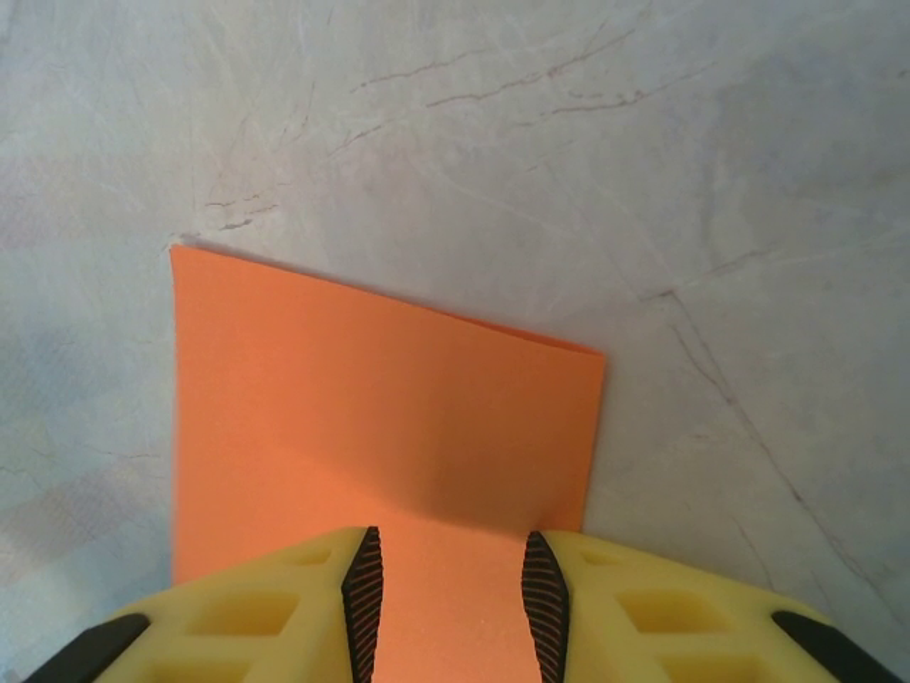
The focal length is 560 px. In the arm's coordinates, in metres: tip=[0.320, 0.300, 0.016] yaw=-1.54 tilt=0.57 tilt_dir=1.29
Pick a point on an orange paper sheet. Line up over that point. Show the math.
Orange paper sheet: pixel (339, 406)
Going straight down, the gripper lands at: (476, 533)
Error right in the picture ≈ -0.029 m
Error up in the picture ≈ 0.019 m
Picture right, in the arm's axes = (cos(yaw), sin(yaw)) = (cos(-1.54), sin(-1.54)) = (0.031, -1.000)
Picture up, in the arm's axes = (-sin(yaw), cos(yaw)) = (1.000, 0.031)
Move = error right * picture right + error up * picture up = -0.029 * (0.031, -1.000) + 0.019 * (1.000, 0.031) = (0.018, 0.030) m
New position = tip + move = (0.320, 0.300) + (0.018, 0.030) = (0.338, 0.330) m
Distance to move = sqrt(0.018^2 + 0.030^2) = 0.035 m
Lined up before moving (within 0.02 m)? 0.035 >= 0.02, so no
